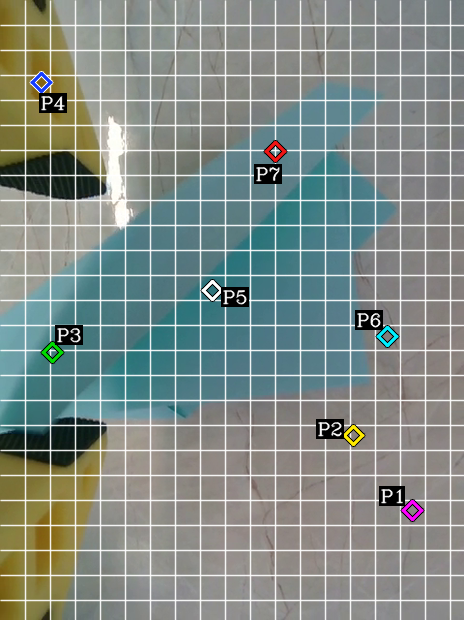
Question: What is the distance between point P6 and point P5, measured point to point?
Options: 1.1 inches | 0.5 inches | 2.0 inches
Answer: 2.0 inches

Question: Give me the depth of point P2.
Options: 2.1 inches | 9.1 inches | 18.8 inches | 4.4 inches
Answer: 4.4 inches

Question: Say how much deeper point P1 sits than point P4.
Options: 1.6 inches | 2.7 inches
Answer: 1.6 inches

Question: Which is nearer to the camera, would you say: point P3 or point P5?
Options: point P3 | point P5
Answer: point P3

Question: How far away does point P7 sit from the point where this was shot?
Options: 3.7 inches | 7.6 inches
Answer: 3.7 inches

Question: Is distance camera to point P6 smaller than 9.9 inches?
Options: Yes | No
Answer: Yes

